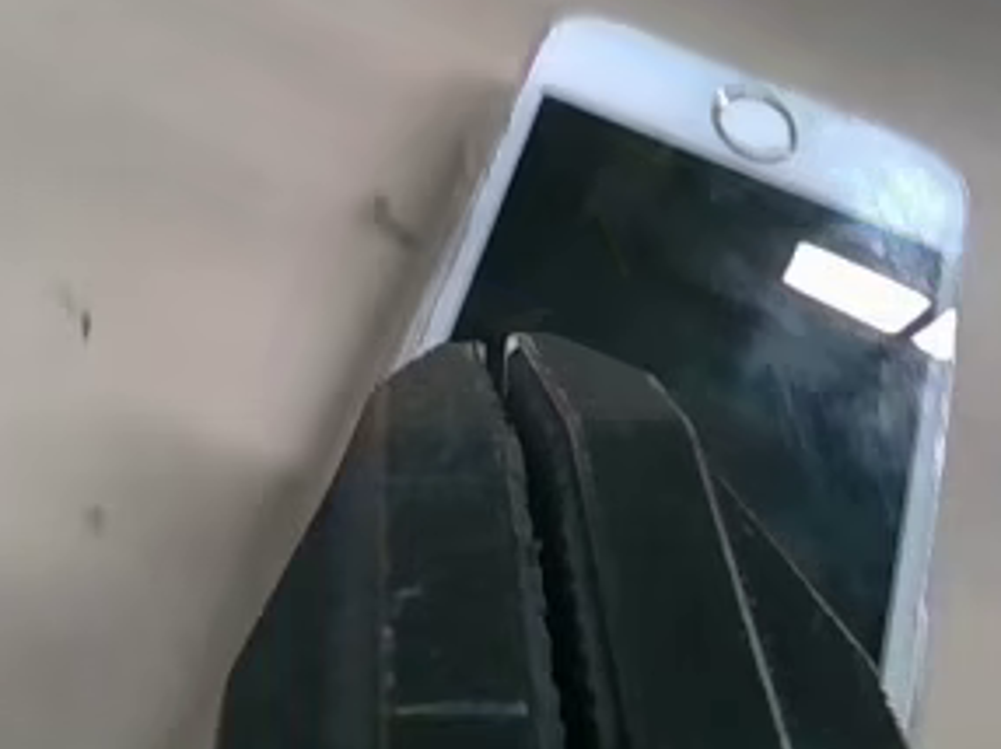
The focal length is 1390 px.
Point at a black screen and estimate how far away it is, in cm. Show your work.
Location: (722, 246)
Edge pixels: (473, 280), (912, 455)
Apparent span = sqrt((912 - 473)^2 + (455 - 280)^2) = 473 px
Real span: about 4.8 cm
Depth = focal length * real span / apparent span = 1390 * 4.8 / 473 = 14.1 cm
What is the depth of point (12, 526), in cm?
12.9
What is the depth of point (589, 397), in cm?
7.8
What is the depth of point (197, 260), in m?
0.152
